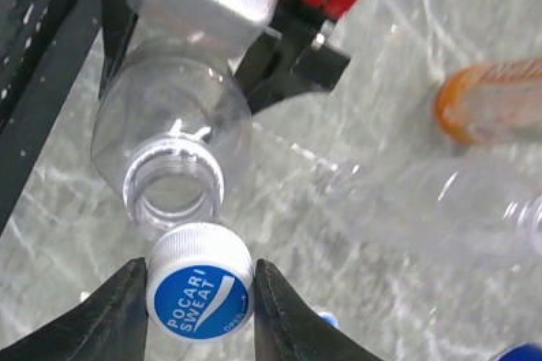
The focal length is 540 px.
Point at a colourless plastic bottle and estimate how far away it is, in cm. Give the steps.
Pixel: (459, 211)
Edge pixels: (460, 157), (460, 264)
Apparent span = 264 - 157 = 107 px
Actual span ≈ 6.1 cm
Distance from the camera = focal length * actual span / apparent span = 540 * 6.1 / 107 = 30.8 cm
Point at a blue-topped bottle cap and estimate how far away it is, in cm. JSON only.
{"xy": [201, 265], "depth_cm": 13.1}
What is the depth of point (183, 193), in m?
0.160
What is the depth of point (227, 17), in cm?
15.5
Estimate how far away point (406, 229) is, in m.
0.335
